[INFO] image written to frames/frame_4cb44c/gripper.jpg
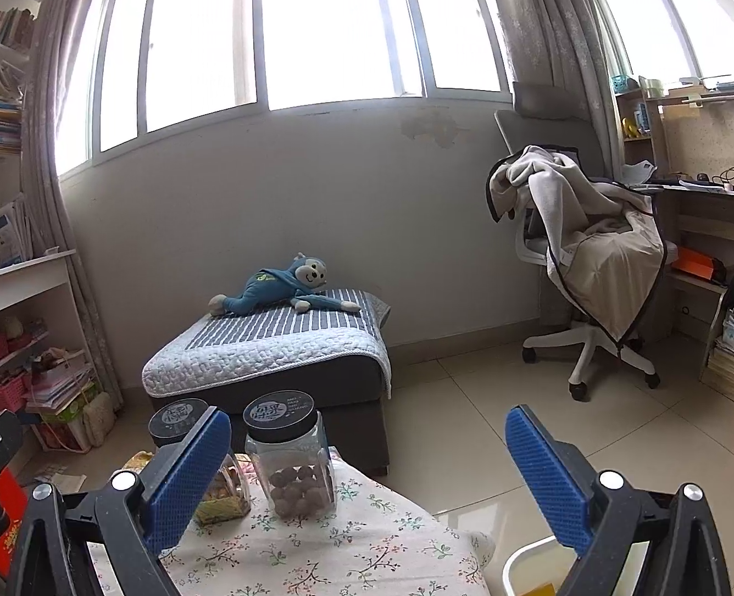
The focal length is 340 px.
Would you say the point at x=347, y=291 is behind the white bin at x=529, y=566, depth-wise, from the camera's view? yes
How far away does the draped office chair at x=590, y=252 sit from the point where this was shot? 77.3 cm
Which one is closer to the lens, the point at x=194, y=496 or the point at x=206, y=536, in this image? the point at x=194, y=496
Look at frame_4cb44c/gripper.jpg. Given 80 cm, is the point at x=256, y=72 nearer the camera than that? no
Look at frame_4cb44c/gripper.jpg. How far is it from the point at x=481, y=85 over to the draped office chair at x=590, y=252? 89.4 cm
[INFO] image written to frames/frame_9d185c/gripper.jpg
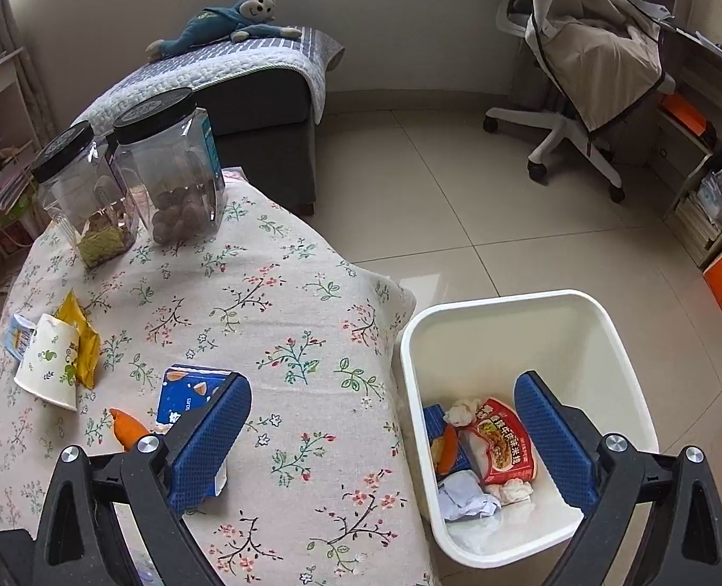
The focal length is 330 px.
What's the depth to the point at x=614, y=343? 24.6 cm
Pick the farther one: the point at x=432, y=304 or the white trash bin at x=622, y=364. the point at x=432, y=304
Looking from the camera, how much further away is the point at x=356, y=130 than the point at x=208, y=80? 58.2 cm
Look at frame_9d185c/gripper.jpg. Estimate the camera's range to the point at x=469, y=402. 43.6 cm
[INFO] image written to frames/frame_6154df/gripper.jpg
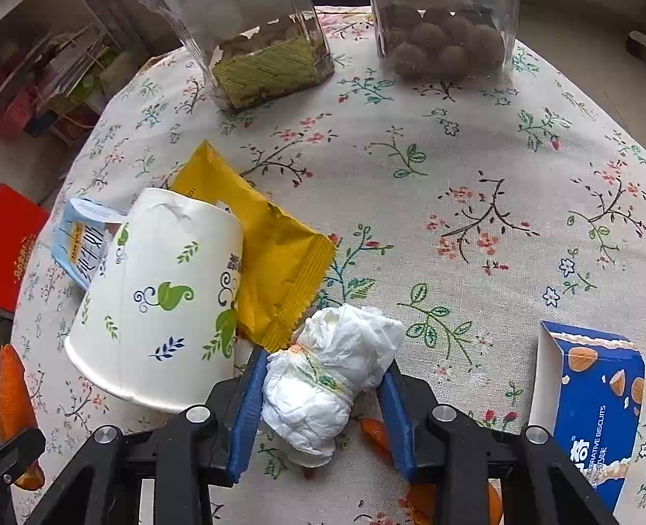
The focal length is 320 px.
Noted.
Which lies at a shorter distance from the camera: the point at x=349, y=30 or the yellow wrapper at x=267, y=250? the yellow wrapper at x=267, y=250
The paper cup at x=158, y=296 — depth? 10.3 cm
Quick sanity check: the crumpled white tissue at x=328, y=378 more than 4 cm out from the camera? yes
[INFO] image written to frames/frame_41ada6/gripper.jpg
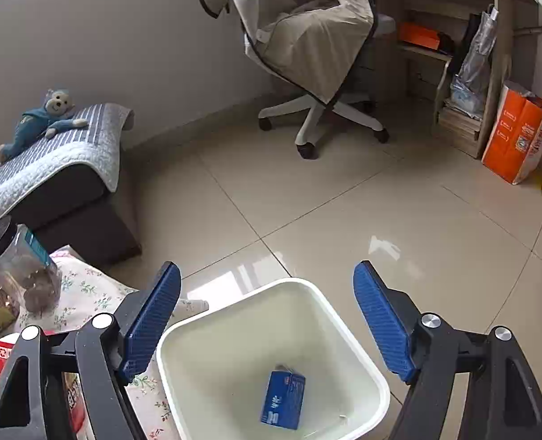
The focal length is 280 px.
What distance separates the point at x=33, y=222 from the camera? 51.6 cm
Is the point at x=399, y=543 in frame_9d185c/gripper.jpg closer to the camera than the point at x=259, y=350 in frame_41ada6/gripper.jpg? yes
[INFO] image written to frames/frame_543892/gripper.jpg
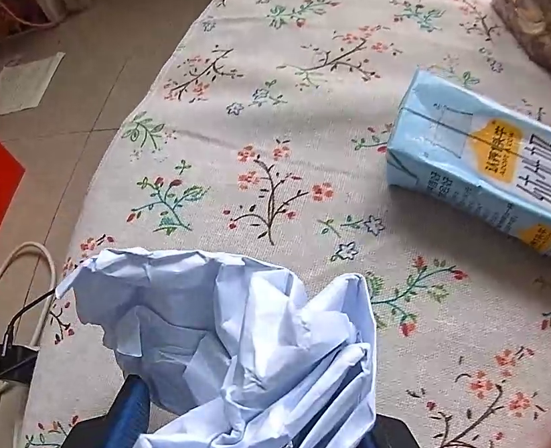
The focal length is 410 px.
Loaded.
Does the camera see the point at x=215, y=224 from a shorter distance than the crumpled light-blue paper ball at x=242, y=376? no
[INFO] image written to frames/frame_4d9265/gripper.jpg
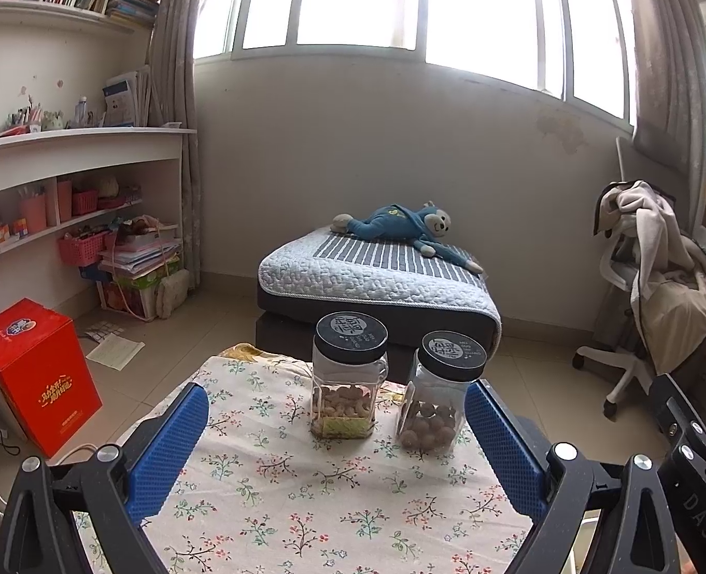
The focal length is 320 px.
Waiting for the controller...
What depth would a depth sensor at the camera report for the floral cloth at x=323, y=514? 30.8 cm
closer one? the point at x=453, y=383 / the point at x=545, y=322 the point at x=453, y=383
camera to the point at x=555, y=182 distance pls 106.0 cm
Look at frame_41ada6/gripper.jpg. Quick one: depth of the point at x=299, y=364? 45.7 cm
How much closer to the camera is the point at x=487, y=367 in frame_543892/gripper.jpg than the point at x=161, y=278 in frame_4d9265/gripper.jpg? 94.2 cm
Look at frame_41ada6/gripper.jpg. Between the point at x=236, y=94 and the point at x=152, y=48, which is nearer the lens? the point at x=152, y=48
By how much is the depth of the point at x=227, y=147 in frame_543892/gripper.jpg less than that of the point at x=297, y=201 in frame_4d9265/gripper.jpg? 101.6 cm
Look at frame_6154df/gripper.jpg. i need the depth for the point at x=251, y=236 14.6 cm
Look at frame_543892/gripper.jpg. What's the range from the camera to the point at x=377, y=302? 16.4 cm
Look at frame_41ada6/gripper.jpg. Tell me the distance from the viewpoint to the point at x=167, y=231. 83.7 cm
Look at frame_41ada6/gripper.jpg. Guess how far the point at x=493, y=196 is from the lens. 71.6 cm
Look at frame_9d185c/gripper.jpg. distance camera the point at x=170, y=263 31.3 cm
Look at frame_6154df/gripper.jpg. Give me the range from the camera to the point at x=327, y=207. 16.0 cm
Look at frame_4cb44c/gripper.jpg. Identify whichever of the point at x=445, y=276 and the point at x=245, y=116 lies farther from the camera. the point at x=445, y=276
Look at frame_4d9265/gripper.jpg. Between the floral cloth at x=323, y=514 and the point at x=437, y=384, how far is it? 21.3 cm
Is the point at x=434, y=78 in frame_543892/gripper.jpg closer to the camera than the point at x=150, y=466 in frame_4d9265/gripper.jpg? no
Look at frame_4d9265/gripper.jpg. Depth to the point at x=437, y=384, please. 37.4 cm
